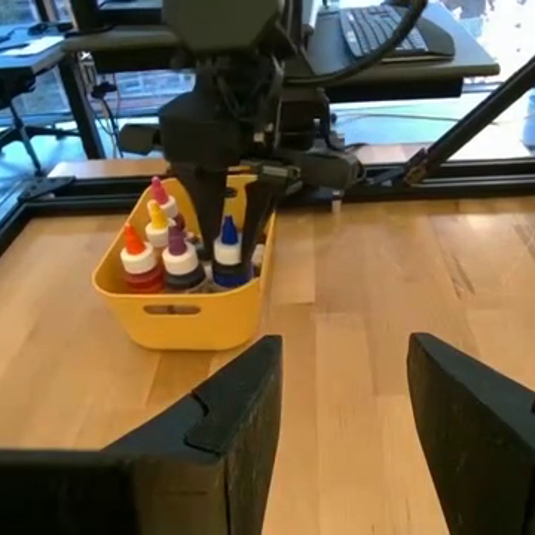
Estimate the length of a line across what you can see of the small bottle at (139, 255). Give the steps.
Real span: about 5.4 cm
Endpoints: (135, 229), (147, 294)
Span in the image = sqrt((147 - 135)^2 + (294 - 229)^2) = 66 px
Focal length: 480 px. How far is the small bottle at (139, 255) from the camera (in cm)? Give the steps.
Distance = focal length * real span / span in the image = 480 * 5.4 / 66 = 39.3 cm
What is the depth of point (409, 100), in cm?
88.1
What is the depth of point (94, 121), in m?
2.110
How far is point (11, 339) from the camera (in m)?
0.461
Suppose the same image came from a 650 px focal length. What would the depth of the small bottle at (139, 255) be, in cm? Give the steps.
Distance = focal length * real span / span in the image = 650 * 5.4 / 66 = 53.2 cm
